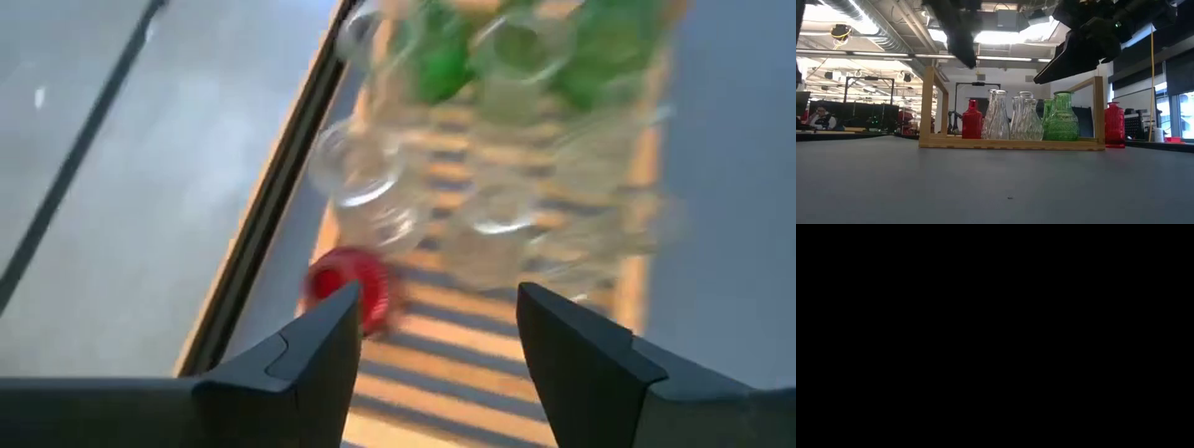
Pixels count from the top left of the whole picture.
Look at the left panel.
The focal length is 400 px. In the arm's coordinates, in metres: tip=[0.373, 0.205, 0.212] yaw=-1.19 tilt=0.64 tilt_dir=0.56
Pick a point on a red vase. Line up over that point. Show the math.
Red vase: pixel (370, 279)
Going straight down, the gripper lands at: (452, 328)
Gap right in the picture ≈ -0.057 m
Gap up in the picture ≈ 0.033 m
Picture right, in the arm's axes = (cos(yaw), sin(yaw)) = (cos(-1.19), sin(-1.19)) = (0.372, -0.928)
Picture up, in the arm's axes = (-sin(yaw), cos(yaw)) = (0.928, 0.372)
Move = gap right × picture right + gap up × picture up = -0.057 × (0.372, -0.928) + 0.033 × (0.928, 0.372) = (0.009, 0.065) m
Goal = tip + move = (0.373, 0.205) + (0.009, 0.065) = (0.382, 0.270) m
Distance to move = √(0.009² + 0.065²) = 0.066 m
Lined up already (within 0.02 m)? 0.066 ≥ 0.02, so no
